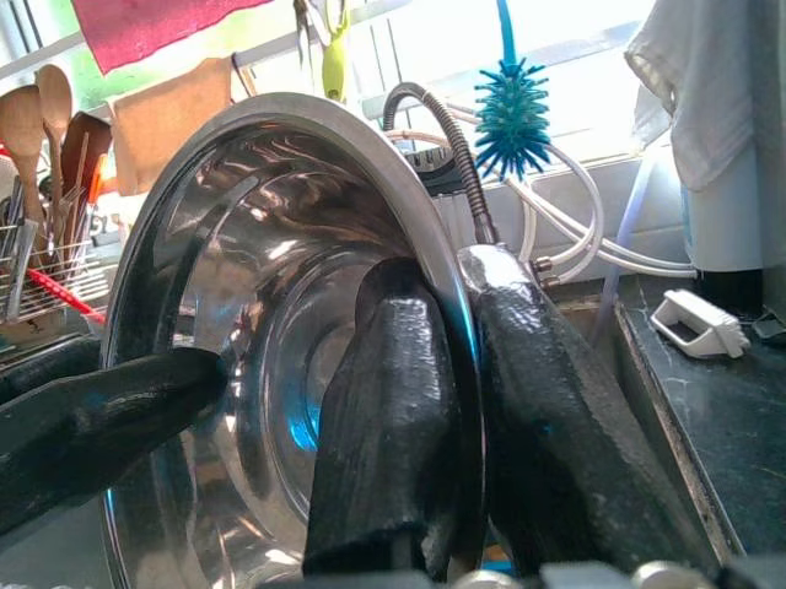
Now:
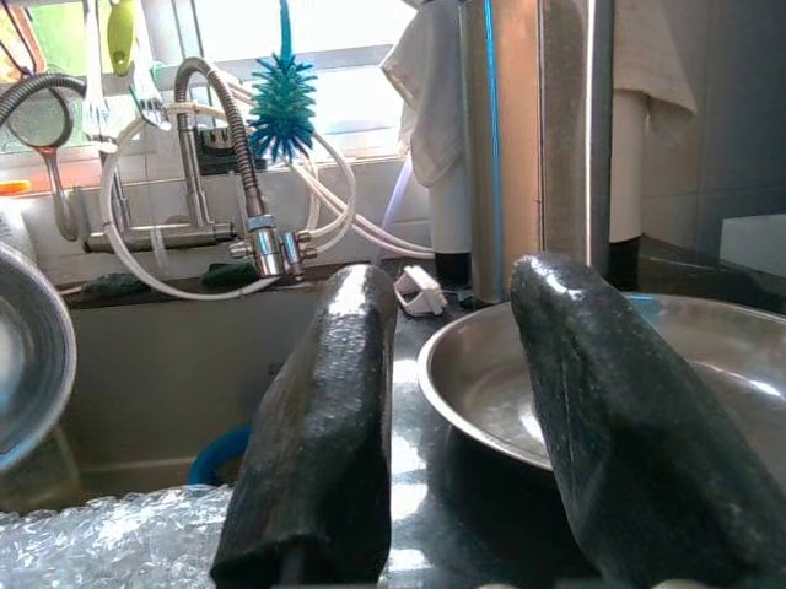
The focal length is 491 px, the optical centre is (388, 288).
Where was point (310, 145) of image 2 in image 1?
[546, 158]
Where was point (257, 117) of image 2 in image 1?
[484, 134]
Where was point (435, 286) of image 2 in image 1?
[731, 321]
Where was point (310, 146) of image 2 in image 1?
[546, 160]
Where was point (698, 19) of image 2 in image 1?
out of view
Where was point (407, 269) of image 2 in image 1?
[668, 294]
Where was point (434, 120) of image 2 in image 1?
[704, 106]
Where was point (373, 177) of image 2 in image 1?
[602, 184]
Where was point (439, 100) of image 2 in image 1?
[711, 78]
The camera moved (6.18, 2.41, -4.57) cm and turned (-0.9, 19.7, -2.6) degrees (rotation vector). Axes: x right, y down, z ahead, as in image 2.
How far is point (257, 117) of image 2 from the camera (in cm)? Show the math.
Same point in image 1: (484, 134)
Lens distortion: small
With the camera's turn undone = (484, 134) rotated by (0.9, -19.7, 2.6) degrees = (321, 128)
Shift in x = 321 - 257 = 64 px
Pixels from centre = 321 - 388 = -67 px
Depth = (focal length * move right - pixels from centre * move ahead) / shift = (491 * 6.18 - (-67) * (-4.57)) / 64 = (3034.38 - 306.19) / 64 = 2728.19 / 64 = 42.6 cm
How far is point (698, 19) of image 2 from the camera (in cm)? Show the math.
Same point in image 1: out of view, so can't triangulate
Depth ≈ 53.9 cm
